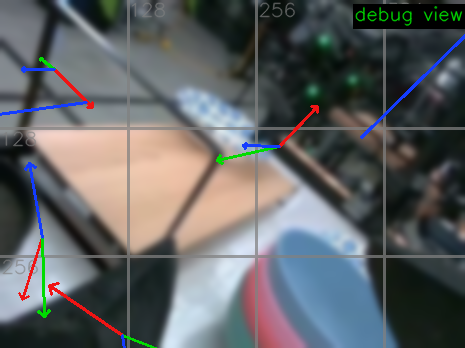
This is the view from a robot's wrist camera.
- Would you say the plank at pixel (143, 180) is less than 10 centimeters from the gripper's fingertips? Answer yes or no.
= No.
